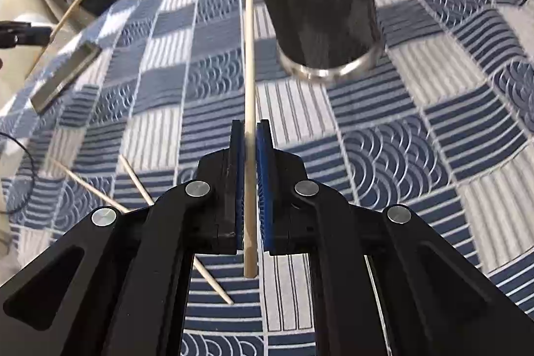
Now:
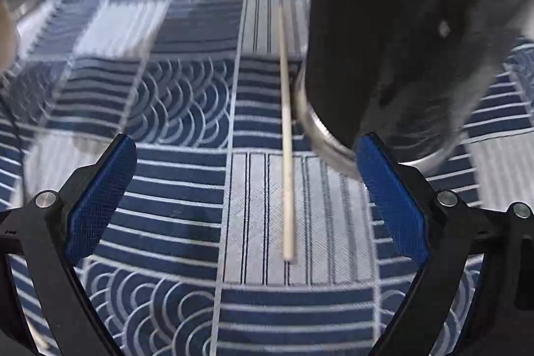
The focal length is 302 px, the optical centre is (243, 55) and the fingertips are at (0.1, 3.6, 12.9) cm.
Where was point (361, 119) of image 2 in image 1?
[304, 55]
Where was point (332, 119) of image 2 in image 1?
[296, 58]
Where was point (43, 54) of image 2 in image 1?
[115, 79]
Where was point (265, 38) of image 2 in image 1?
[264, 28]
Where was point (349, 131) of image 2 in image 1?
[303, 62]
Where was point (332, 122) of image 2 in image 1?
[297, 60]
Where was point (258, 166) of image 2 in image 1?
[263, 93]
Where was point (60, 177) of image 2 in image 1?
[150, 135]
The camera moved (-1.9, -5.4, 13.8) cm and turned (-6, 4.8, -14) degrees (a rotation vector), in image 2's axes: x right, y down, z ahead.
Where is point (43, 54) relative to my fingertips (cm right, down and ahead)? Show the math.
In image 1: (115, 79)
Lens distortion: too large to triangulate
Estimated depth ~ 24.1 cm
Right of the camera ~ -19.0 cm
Down from the camera ~ -0.2 cm
Offset = (right, down, depth) - fingertips = (-19.0, -0.2, 24.1) - (0.1, 3.6, 12.9) = (-19.1, -3.8, 11.2) cm
Would closing now pinch that exact spot? no
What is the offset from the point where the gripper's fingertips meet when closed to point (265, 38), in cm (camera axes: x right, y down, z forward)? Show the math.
In image 1: (264, 28)
Lens distortion: small
With the camera's turn undone = (264, 28) rotated by (6, -4.8, 14) degrees = (249, -1)
Parallax in y = -1 - 38 = -39 px
Pixels from centre = -1 - 55 = -56 px
Depth = (focal length * move down - pixels from centre * move ahead) / parallax = (302 * (-5.4) - (-56) * 13.8) / (-39) = (-1630.8 - (-772.8)) / (-39) = -858 / (-39) = 22.0 cm
Right of the camera = (x - centre x) * depth / focal length = (265 - 243) * 22.0 / 302 = 1.6 cm
Down from the camera = (y - centre y) * depth / focal length = (38 - 55) * 22.0 / 302 = -1.2 cm
Offset = (right, down, depth) - fingertips = (1.6, -1.2, 22.0) - (0.1, 3.6, 12.9) = (1.5, -4.8, 9.1) cm
Would closing now pinch that exact spot? no
